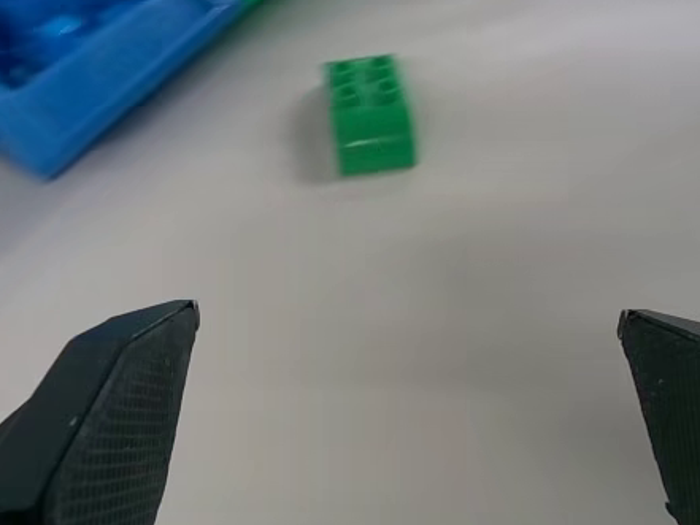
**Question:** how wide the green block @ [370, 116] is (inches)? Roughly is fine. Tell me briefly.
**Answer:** Probably around 1 inch.

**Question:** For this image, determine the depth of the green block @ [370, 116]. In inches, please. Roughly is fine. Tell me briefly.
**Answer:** Around 9 inches.

